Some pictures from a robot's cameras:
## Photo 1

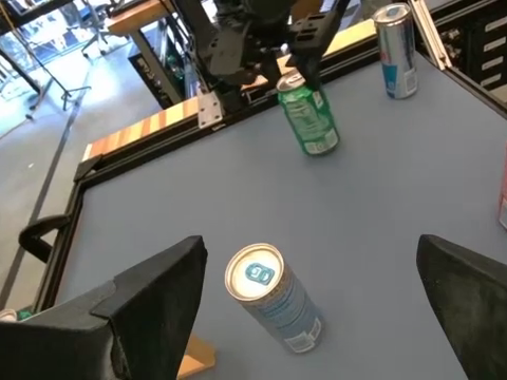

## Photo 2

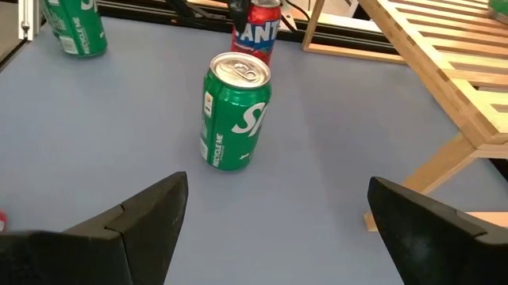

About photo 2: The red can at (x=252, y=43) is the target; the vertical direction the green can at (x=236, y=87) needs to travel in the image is up.
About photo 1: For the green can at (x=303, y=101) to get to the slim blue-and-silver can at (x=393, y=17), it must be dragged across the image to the right.
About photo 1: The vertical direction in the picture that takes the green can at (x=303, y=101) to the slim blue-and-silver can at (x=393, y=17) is up.
